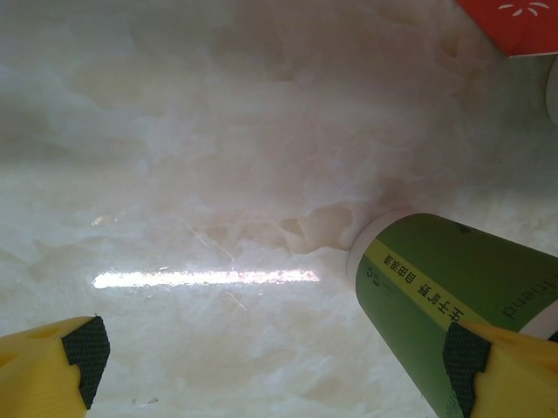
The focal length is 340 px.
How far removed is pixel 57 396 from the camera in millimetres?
75

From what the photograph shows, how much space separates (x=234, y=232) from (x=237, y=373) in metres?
0.087

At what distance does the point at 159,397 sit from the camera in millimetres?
184

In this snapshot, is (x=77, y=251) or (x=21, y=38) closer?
(x=21, y=38)

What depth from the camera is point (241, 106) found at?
0.145 m

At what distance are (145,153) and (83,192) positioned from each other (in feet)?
0.096

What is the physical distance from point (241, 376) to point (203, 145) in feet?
0.437

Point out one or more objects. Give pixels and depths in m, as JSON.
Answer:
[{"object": "cup", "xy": [445, 279], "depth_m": 0.131}]

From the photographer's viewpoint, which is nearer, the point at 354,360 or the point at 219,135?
the point at 219,135

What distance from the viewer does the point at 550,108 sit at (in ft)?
0.636

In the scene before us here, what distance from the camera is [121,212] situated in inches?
5.71

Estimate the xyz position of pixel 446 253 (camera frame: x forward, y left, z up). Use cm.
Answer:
(13.9, -7.1, -1.7)

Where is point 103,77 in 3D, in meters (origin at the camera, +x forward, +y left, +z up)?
(0.126, 0.063, 0.050)

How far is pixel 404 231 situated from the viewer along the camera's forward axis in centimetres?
16.7

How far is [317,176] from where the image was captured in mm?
167

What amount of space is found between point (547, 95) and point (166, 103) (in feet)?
0.678

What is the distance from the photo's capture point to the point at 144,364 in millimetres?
174

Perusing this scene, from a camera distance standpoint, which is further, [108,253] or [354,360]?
[354,360]
